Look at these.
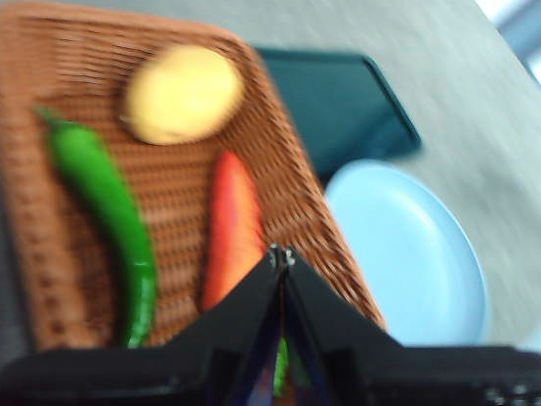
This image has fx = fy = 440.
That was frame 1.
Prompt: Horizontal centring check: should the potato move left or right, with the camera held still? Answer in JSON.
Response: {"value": "right"}

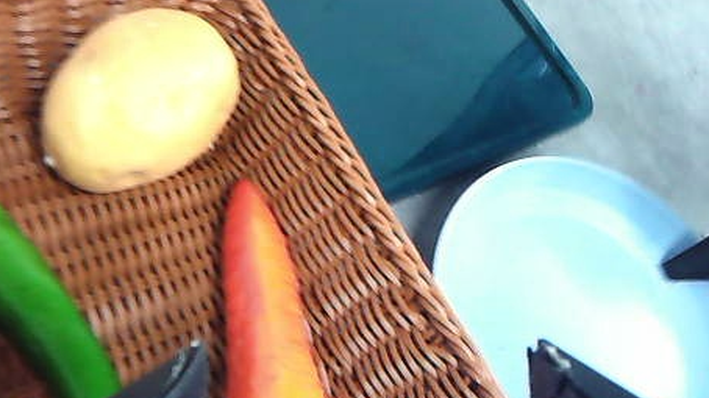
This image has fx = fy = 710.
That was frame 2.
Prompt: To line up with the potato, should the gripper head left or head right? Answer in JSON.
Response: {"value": "left"}

